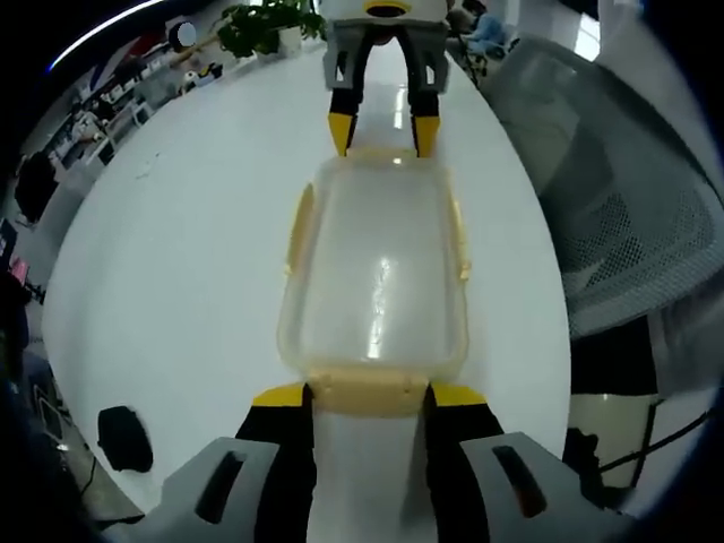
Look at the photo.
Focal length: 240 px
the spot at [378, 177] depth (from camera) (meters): 0.198
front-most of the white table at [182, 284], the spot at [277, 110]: white table at [182, 284]
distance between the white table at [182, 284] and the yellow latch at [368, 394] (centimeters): 17.6
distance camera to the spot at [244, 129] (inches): 10.5
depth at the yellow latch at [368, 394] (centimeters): 11.3
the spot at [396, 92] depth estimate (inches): 11.5
